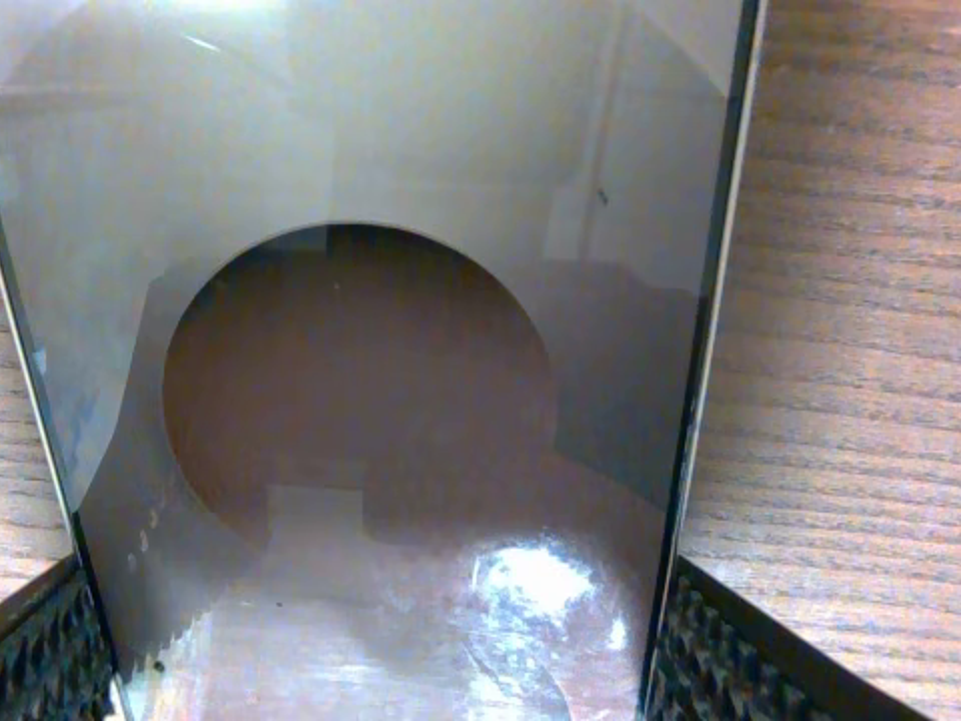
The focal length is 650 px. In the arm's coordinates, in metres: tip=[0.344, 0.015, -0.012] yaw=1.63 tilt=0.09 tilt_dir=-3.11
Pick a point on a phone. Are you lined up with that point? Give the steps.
Phone: pixel (359, 209)
Spot straight below the gripper: (387, 591)
Gap right in the image ~ -0.004 m
Gap up in the image ~ 0.056 m
Image right, in the arm's axes = (cos(yaw), sin(yaw)) = (cos(1.63), sin(1.63)) = (-0.059, 0.998)
Image up, in the arm's axes = (-sin(yaw), cos(yaw)) = (-0.998, -0.059)
Move = gap right * image right + gap up * image up = -0.004 * (-0.059, 0.998) + 0.056 * (-0.998, -0.059) = (-0.056, -0.007) m
Target = tip + move = (0.344, 0.015) + (-0.056, -0.007) = (0.288, 0.008) m
Length of the move = sqrt((-0.056)**2 + (-0.007)**2) = 0.056 m
Lined up (within 0.02 m)? 0.056 >= 0.02, so no
